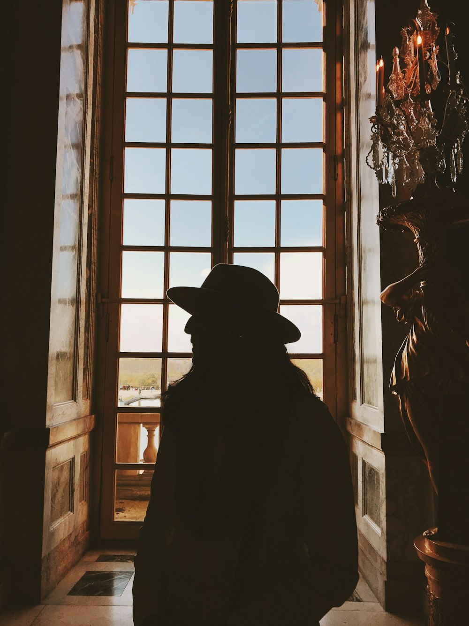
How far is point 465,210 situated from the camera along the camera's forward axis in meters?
1.79

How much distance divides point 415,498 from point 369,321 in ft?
3.01

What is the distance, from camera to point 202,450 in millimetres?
978

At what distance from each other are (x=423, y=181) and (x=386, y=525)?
1.56 meters

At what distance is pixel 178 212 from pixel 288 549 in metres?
2.79

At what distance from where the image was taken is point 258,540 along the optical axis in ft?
2.97

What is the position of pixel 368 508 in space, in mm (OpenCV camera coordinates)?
(716, 1043, 2686)

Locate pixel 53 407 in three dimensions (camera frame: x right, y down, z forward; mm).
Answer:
(-942, 493, 2623)

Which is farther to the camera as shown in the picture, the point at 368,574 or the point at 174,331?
the point at 174,331

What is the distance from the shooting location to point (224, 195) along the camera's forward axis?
11.2 ft

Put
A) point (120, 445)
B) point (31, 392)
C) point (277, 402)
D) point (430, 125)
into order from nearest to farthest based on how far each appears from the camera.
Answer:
point (277, 402) → point (430, 125) → point (31, 392) → point (120, 445)

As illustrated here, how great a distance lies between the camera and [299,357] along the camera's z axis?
3297 mm

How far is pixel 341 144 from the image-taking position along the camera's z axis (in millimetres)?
3426

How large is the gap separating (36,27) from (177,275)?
1.61 metres

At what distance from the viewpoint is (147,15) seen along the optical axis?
354cm

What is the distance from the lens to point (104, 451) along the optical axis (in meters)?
3.26

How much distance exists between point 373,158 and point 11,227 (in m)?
1.84

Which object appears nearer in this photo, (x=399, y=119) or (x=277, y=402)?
(x=277, y=402)

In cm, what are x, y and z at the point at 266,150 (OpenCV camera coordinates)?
(22, -112, 346)

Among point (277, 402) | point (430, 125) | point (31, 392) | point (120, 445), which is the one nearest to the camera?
point (277, 402)

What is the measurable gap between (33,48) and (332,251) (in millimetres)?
2123

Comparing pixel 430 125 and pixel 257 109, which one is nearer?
pixel 430 125

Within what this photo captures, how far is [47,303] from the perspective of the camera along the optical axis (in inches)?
102
